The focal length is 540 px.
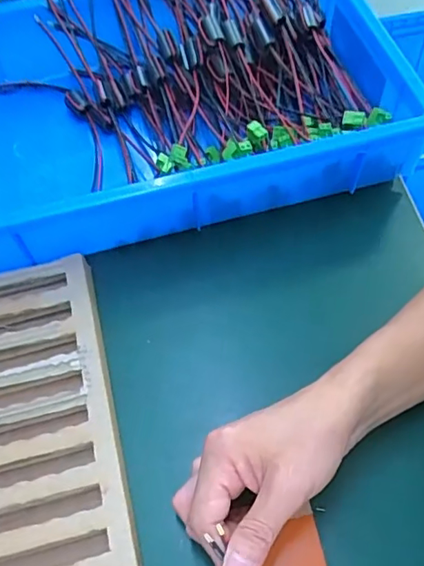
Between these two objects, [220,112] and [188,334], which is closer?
[188,334]

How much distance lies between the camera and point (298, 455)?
30.2 centimetres

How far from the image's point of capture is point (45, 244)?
0.467m

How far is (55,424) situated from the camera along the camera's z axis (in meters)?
0.401

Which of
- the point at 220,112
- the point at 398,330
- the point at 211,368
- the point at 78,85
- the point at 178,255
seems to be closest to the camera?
the point at 398,330

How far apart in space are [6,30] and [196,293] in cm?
32.9

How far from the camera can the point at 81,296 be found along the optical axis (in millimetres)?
447

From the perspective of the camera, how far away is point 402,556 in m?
0.335

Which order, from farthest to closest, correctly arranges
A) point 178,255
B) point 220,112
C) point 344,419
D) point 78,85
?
point 78,85
point 220,112
point 178,255
point 344,419

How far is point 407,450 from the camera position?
0.368 m

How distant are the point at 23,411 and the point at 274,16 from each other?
16.39 inches

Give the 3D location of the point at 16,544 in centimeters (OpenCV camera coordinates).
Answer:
(-12.8, 17.1, 33.5)

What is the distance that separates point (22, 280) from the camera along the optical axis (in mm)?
460

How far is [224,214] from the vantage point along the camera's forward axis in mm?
500

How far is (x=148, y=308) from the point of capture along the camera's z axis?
0.461 meters

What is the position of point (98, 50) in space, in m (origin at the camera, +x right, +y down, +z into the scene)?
(-0.113, -0.227, 0.592)

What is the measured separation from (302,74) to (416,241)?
0.641 feet

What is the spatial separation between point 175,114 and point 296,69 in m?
0.123

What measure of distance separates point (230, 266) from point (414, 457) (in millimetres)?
223

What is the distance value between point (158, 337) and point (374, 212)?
23.7cm

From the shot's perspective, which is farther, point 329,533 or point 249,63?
point 249,63

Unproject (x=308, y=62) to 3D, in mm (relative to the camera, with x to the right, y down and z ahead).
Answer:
(94, -208, 558)

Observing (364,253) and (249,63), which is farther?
(249,63)
